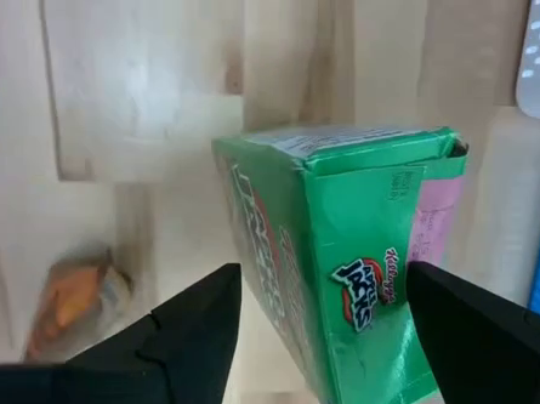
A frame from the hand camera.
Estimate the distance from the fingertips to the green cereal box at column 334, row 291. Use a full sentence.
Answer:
The gap between the jaw tips and the green cereal box at column 334, row 291 is about 1.7cm.
